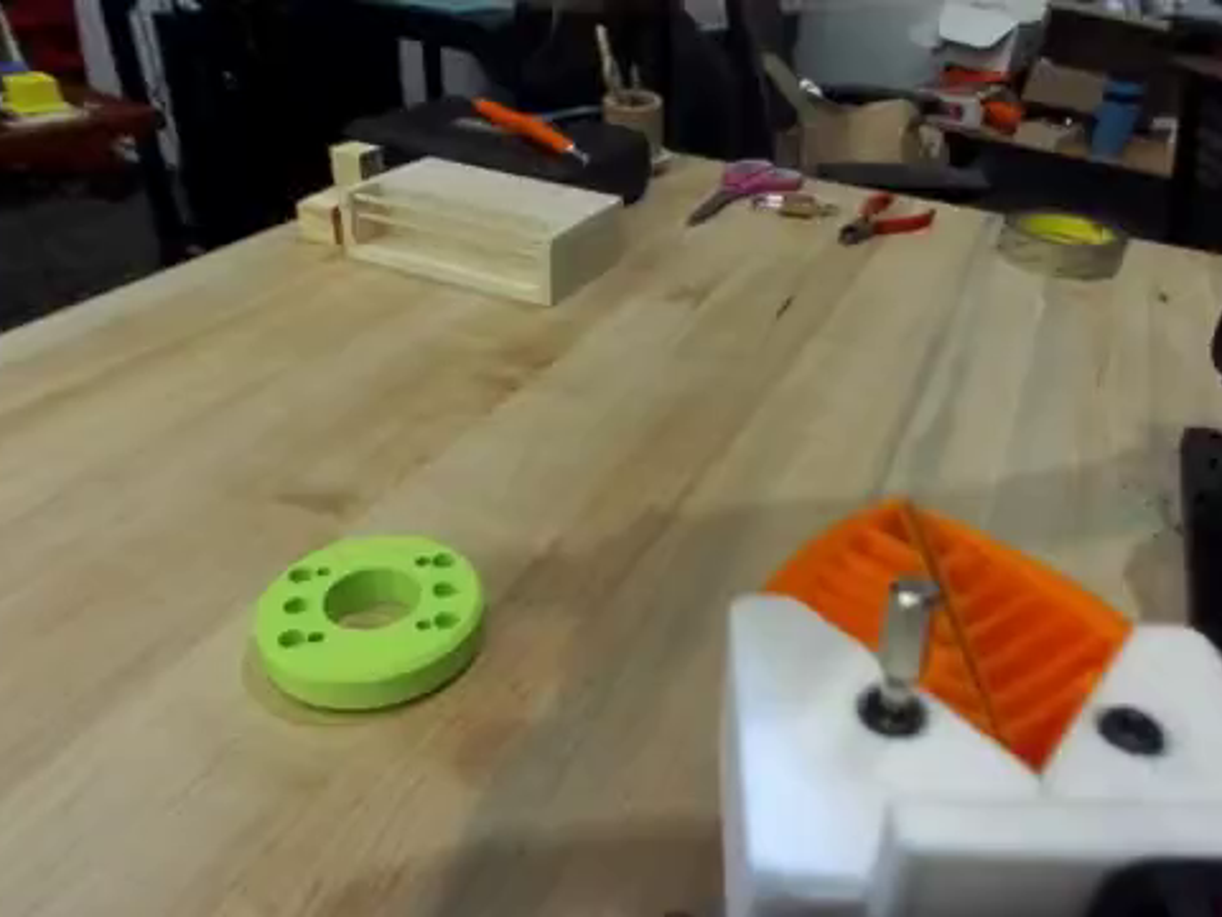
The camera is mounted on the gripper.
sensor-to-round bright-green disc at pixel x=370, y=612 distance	39.2 cm.
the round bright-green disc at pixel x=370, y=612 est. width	8.6 cm.
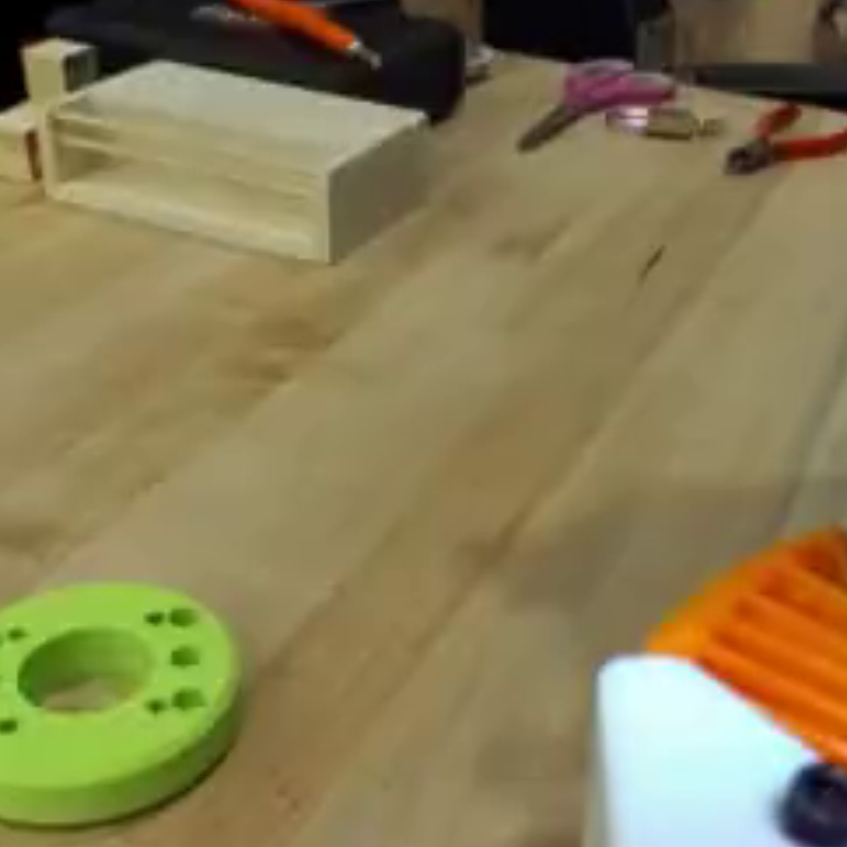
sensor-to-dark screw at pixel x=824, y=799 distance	11.2 cm.
